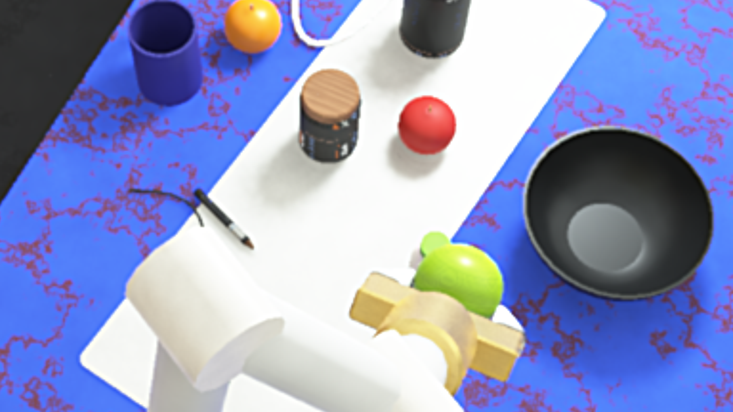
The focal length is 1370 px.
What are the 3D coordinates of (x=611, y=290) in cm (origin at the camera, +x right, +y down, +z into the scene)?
(25.6, 8.9, 144.5)

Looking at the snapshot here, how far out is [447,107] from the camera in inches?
58.70

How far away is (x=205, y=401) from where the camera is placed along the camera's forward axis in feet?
2.73

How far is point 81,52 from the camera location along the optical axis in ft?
8.77

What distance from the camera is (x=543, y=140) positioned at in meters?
1.54

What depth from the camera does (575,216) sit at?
4.916ft

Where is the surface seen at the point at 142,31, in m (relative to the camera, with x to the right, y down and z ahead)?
(-0.249, -0.194, 1.510)

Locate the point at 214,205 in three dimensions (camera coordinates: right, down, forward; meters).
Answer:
(-0.164, -0.001, 1.476)

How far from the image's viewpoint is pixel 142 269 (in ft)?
2.50

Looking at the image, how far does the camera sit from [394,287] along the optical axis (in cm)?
106.1

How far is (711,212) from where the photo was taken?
56.38 inches

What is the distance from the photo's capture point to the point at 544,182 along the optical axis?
1479 millimetres
